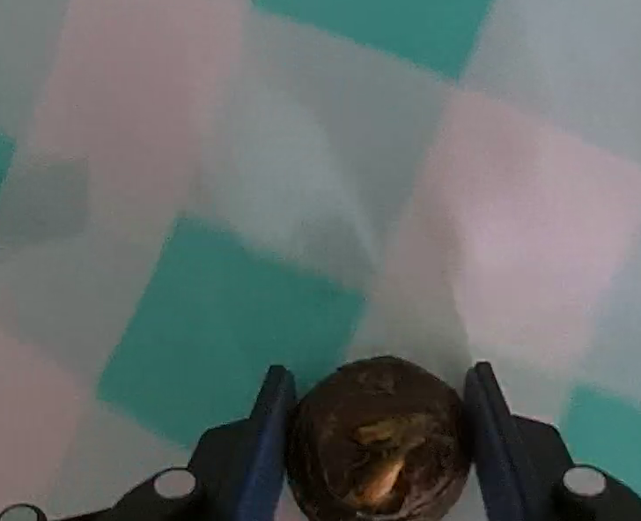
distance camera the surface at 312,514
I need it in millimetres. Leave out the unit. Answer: 100
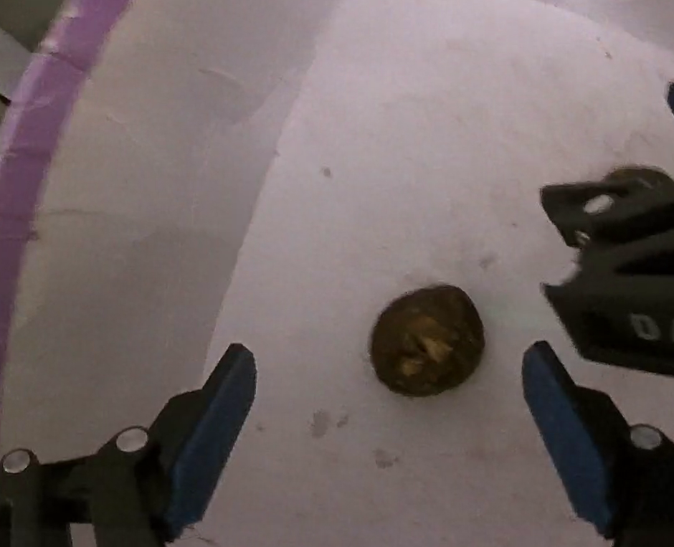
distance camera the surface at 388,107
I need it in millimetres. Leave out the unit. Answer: 201
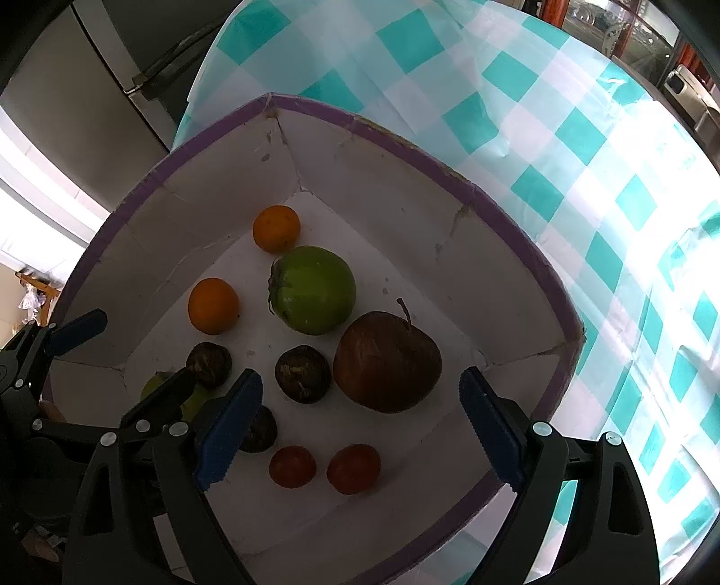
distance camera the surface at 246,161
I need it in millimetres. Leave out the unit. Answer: 189
